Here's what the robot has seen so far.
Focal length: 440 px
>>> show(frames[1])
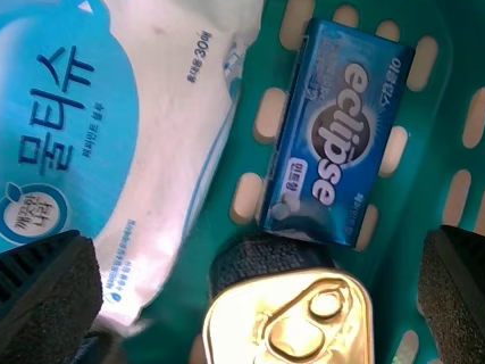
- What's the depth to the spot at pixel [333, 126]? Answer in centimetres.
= 15.5
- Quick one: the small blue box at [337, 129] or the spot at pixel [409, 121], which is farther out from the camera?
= spot at pixel [409, 121]
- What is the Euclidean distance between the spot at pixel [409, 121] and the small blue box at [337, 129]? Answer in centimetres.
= 4.6
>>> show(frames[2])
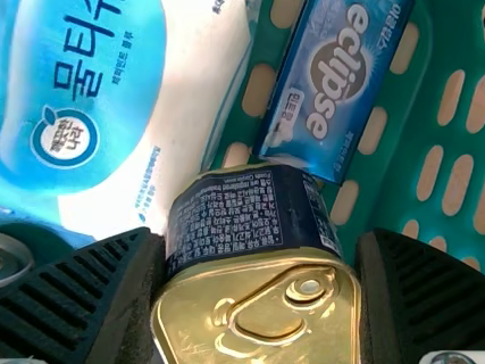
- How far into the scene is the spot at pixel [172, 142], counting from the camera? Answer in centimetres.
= 15.3
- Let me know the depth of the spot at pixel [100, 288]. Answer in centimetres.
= 10.1
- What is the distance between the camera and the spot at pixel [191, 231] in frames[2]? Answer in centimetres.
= 12.4
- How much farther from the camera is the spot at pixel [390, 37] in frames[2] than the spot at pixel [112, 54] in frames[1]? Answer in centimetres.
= 4.5
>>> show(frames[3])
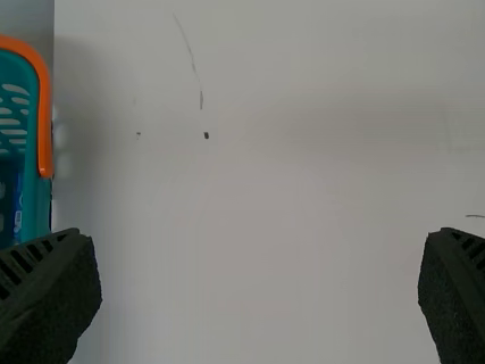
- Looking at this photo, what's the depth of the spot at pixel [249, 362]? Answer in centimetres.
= 33.9
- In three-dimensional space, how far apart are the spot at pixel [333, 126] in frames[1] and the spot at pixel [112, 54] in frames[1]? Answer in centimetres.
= 7.5
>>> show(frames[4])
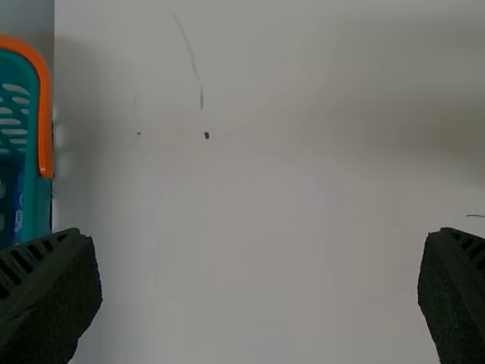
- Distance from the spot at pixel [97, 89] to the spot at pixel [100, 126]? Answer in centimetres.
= 3.7
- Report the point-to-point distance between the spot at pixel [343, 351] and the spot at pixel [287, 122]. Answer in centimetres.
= 20.5
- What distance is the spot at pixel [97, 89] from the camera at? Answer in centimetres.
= 41.1
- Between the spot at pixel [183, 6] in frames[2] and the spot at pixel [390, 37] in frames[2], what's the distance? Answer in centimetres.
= 8.0
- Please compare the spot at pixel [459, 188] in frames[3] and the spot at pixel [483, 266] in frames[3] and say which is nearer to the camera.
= spot at pixel [483, 266] in frames[3]
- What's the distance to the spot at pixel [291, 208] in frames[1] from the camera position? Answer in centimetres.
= 16.0
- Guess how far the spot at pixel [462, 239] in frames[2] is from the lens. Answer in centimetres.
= 14.2
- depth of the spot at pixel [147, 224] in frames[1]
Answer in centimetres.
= 14.2
